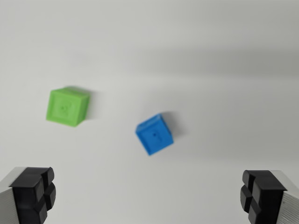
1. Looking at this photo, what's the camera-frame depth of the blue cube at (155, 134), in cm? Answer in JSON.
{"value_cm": 42.8}
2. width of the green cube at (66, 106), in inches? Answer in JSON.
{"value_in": 3.0}
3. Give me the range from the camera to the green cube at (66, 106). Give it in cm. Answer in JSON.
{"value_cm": 42.5}
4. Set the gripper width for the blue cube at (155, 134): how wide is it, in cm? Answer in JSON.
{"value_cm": 5.6}
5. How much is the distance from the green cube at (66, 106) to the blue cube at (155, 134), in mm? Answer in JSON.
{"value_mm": 165}
